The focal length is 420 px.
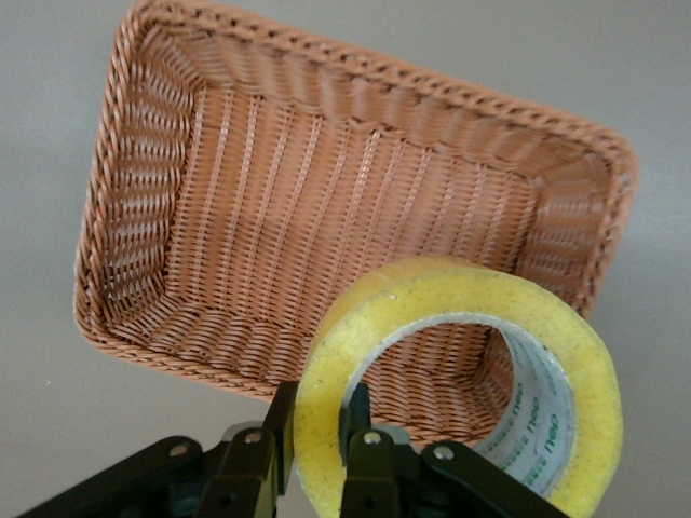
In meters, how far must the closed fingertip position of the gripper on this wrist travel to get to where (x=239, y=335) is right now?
0.188

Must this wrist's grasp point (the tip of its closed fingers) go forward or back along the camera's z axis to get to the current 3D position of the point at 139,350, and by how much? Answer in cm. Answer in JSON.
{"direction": "forward", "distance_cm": 13.4}

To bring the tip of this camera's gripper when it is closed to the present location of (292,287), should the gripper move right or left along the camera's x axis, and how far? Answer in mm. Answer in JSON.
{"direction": "left", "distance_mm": 37}

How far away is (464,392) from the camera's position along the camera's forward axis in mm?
346

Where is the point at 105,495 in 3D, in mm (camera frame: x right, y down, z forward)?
(-55, 53, 94)

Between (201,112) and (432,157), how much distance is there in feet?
0.592

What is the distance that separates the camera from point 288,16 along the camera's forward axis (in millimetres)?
313

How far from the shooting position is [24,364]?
14.53 inches

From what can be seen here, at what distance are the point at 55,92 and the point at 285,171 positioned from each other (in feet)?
0.630

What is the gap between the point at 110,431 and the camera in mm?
379

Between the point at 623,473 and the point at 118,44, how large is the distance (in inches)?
20.52

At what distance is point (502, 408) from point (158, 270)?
0.293 metres

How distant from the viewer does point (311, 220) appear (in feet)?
1.096

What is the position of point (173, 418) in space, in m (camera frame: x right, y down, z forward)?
(-0.159, 0.140, 0.376)

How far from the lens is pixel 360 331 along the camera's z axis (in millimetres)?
133

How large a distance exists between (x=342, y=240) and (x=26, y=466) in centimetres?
36.5

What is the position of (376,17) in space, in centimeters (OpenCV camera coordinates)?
(2.1, -18.4, 31.1)

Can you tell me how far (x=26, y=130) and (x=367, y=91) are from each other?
0.276 metres

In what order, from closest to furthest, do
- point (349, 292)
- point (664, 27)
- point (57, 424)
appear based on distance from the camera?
point (349, 292)
point (664, 27)
point (57, 424)

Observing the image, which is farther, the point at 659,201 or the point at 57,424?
the point at 57,424

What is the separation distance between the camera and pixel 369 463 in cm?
10.6

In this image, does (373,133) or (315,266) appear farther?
(315,266)

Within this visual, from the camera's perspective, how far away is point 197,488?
107 millimetres

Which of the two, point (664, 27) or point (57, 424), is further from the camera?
point (57, 424)

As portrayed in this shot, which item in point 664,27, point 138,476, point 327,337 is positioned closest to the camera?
point 138,476

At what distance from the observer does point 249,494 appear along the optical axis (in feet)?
0.292

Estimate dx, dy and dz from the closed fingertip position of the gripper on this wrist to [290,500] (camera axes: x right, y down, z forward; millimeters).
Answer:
(-44, 159, 224)
